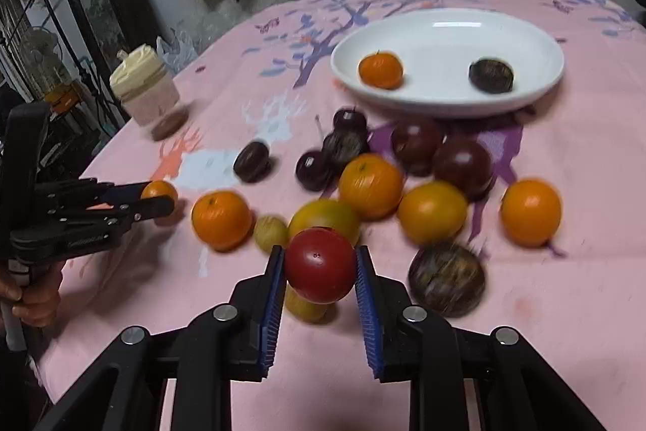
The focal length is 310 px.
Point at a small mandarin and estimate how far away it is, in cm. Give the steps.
Location: (380, 69)
Endpoints: (357, 70), (403, 70)
Size in pixels = 403 - 357 = 46 px
Real size ≈ 4.4 cm
Distance from the camera = focal length · real size / size in pixels = 310 · 4.4 / 46 = 29.7 cm
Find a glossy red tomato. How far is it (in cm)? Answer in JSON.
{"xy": [321, 265], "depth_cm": 10.7}
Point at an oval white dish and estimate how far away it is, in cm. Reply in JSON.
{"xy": [450, 36], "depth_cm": 35.3}
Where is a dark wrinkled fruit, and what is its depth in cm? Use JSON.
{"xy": [491, 76], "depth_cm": 23.6}
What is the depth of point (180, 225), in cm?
25.4
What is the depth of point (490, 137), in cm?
21.9
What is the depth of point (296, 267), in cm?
10.9
